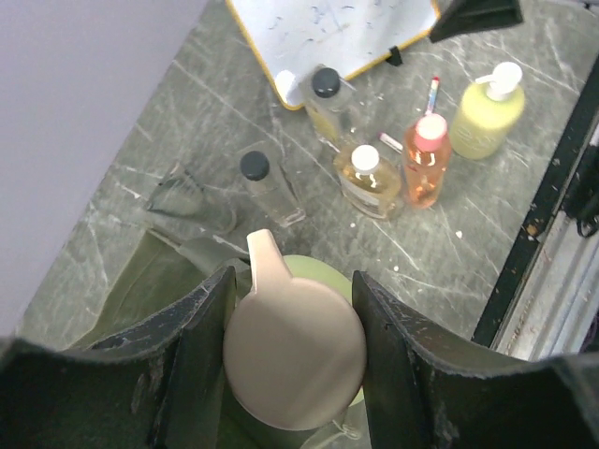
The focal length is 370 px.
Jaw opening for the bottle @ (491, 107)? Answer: 7 cm.
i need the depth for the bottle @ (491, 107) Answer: 45 cm.
